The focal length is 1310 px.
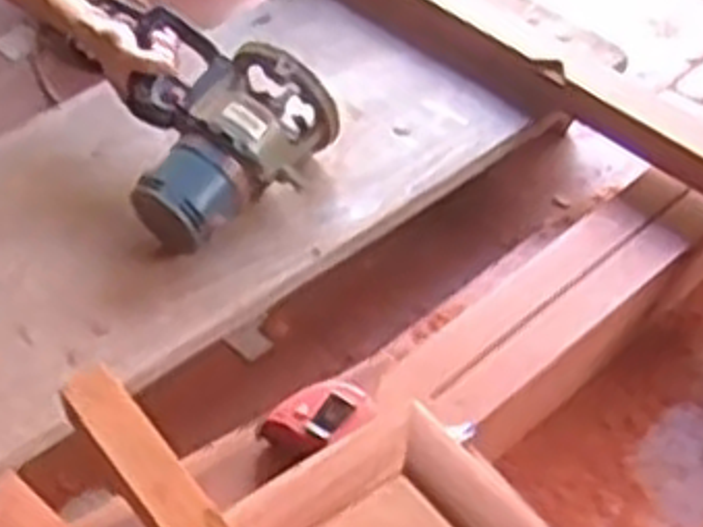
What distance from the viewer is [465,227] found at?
167.3cm

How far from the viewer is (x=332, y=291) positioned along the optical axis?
5.241 ft

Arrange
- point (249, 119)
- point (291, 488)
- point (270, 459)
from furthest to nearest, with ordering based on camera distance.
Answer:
point (249, 119), point (270, 459), point (291, 488)

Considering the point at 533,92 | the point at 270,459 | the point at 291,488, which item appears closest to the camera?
the point at 291,488

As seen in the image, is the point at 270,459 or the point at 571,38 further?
the point at 571,38

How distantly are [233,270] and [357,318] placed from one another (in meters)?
0.219

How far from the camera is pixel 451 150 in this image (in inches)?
62.63

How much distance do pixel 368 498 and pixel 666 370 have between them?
34.17 inches

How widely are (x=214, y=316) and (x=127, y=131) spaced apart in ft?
0.932

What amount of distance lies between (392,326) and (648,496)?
373 mm

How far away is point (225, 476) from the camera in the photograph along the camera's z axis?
2.769 ft

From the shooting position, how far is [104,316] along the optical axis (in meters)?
1.428

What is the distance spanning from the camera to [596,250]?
58.83 inches

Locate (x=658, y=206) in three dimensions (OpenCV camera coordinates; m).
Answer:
(0.371, -0.069, 1.609)

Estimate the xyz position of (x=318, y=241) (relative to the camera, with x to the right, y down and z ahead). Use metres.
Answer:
(-0.038, -0.025, 1.485)

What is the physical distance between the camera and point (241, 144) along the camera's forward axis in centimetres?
149.2

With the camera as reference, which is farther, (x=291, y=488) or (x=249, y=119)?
(x=249, y=119)

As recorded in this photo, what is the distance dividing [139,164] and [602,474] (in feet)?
2.087

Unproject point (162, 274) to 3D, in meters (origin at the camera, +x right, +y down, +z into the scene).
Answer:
(-0.210, 0.013, 1.449)

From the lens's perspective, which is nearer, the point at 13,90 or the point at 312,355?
the point at 312,355

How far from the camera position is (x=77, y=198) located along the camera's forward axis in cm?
154.0

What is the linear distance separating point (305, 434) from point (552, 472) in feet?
2.289

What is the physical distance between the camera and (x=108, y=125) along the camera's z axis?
1.582 metres
